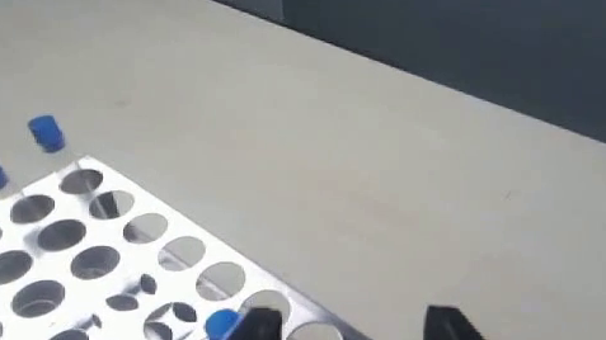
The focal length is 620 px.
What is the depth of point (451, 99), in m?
0.540
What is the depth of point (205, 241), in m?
0.280
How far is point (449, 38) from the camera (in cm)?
90.2
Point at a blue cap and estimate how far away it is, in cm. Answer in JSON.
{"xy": [43, 127], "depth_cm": 29.2}
